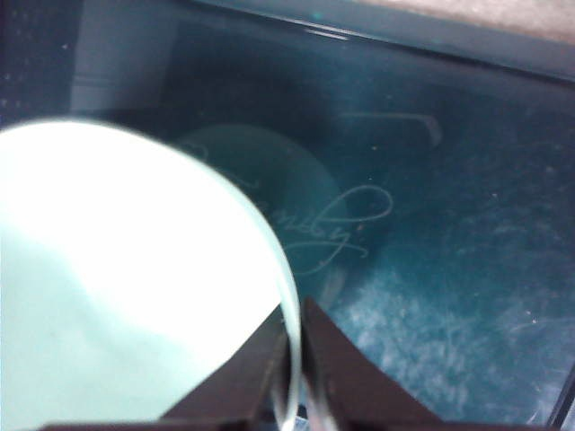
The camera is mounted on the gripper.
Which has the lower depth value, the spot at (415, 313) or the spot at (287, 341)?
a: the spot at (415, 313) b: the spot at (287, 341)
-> b
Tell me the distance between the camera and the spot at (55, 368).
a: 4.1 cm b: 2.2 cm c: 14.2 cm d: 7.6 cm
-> c
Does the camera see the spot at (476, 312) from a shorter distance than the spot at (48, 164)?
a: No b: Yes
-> a
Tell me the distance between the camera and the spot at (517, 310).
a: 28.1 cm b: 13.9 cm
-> b
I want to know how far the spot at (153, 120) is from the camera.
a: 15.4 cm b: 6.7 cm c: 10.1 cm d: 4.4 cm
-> a
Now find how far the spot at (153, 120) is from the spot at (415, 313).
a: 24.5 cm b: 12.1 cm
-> b
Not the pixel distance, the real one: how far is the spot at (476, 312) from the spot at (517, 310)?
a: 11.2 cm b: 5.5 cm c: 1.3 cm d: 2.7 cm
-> c
